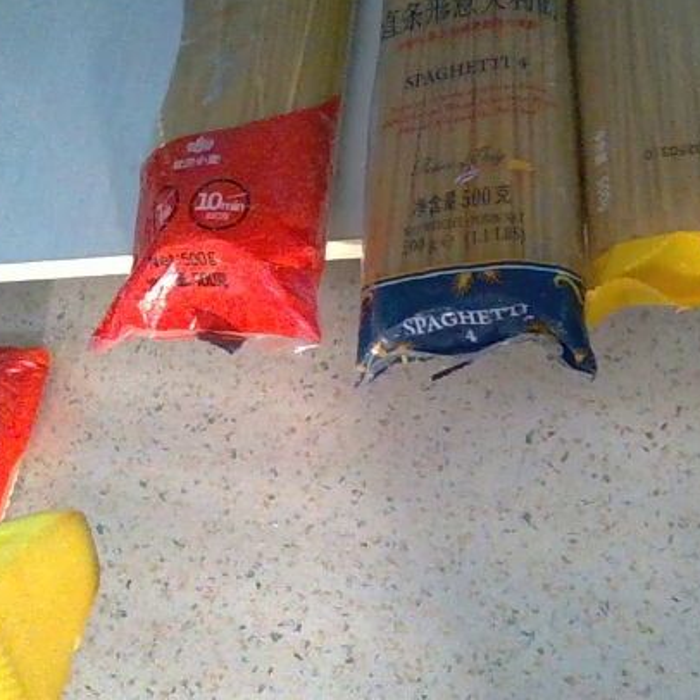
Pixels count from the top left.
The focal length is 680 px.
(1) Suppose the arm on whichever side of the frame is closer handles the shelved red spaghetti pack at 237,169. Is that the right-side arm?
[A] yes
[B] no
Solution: B
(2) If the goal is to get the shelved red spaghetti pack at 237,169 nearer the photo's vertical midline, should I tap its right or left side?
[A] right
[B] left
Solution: B
